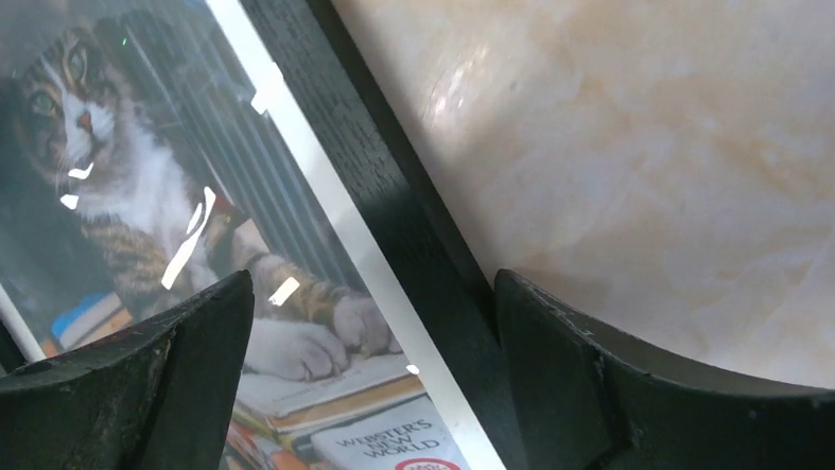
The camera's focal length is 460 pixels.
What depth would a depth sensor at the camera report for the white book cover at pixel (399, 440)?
It's about 18.7 centimetres away.
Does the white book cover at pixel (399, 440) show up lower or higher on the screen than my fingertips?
The white book cover at pixel (399, 440) is lower in the photo.
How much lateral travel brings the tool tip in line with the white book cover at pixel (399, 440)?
Should be 1.0 centimetres to the right.
